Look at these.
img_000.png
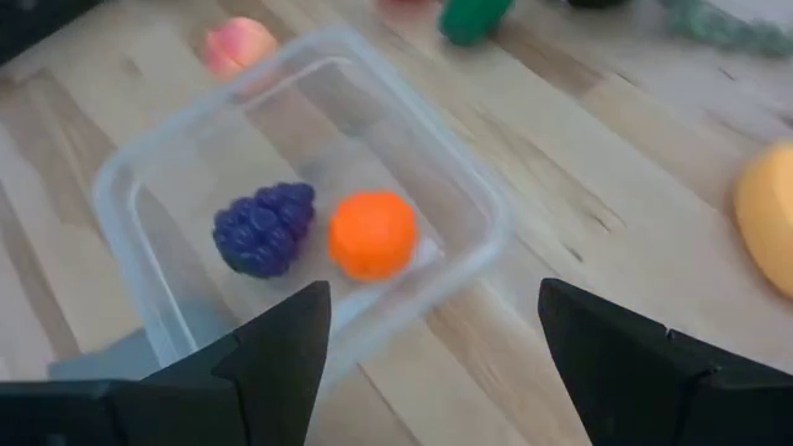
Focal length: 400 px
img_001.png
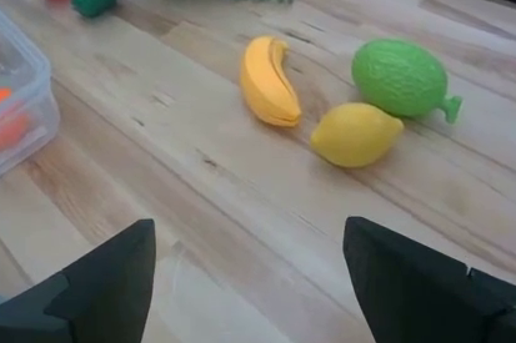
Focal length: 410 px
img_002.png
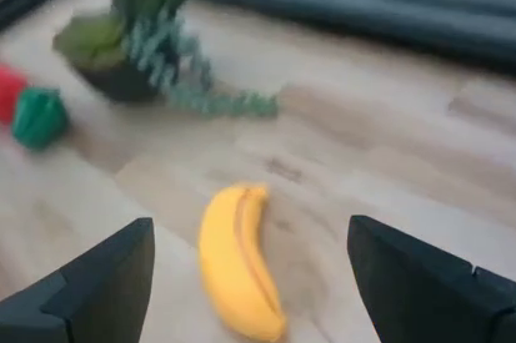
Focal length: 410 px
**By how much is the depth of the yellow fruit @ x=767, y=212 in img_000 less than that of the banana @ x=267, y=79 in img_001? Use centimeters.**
9.8 centimeters

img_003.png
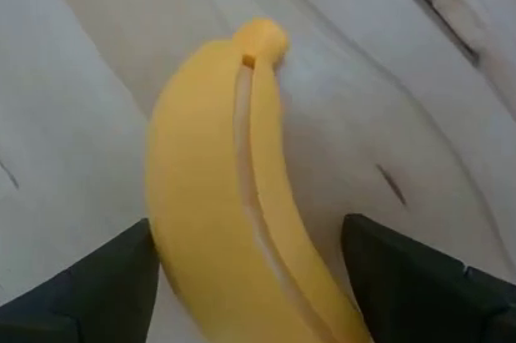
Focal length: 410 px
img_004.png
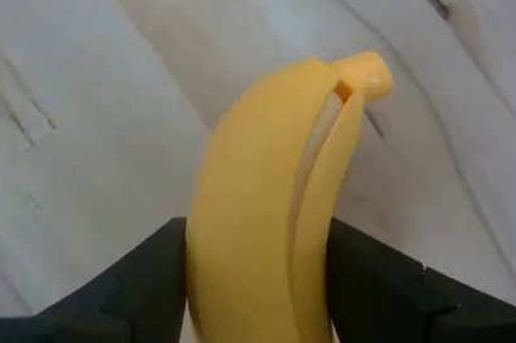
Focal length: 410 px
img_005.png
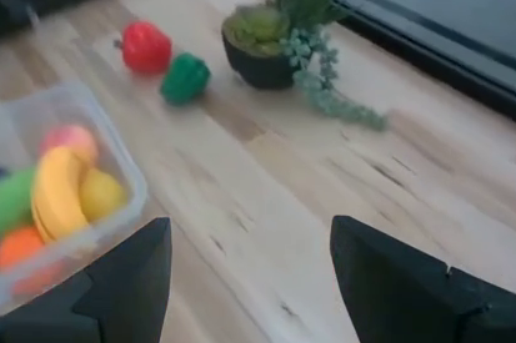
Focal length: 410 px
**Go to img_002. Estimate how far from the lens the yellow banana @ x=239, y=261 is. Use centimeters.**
~21.3 centimeters

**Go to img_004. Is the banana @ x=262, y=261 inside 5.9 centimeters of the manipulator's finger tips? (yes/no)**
Yes

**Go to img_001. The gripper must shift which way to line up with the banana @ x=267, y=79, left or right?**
Right

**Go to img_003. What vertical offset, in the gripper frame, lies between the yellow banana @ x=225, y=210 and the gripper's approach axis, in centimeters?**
Up by 1.6 centimeters

